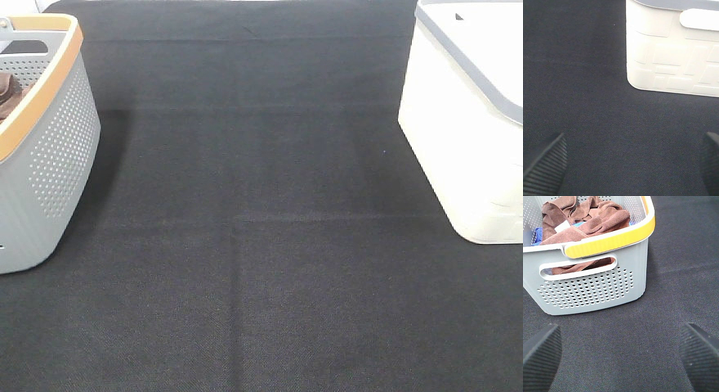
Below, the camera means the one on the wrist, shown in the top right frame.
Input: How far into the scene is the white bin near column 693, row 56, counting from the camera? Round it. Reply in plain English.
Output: That's 14 inches.
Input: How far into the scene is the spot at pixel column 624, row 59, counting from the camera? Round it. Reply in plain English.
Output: That's 20 inches.
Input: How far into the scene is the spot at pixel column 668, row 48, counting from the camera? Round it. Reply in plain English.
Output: That's 13 inches.
